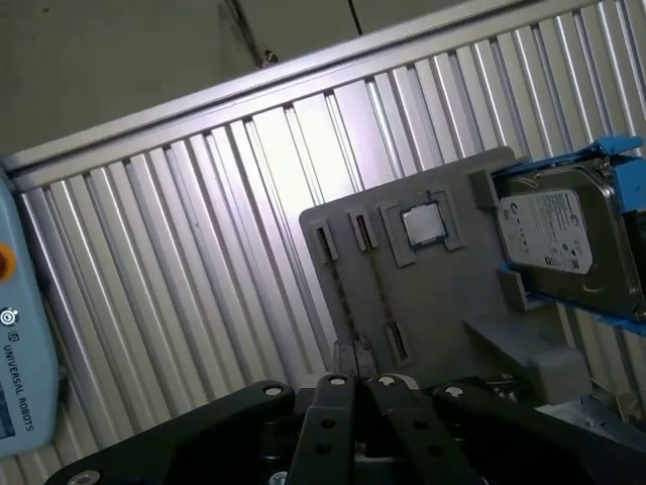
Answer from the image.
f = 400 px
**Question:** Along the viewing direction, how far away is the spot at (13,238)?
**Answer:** 34.4 cm

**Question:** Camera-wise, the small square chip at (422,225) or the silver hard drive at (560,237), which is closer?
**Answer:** the silver hard drive

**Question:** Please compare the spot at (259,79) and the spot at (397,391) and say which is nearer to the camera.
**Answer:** the spot at (397,391)

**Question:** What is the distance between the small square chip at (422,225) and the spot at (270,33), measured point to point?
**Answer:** 93.4 cm

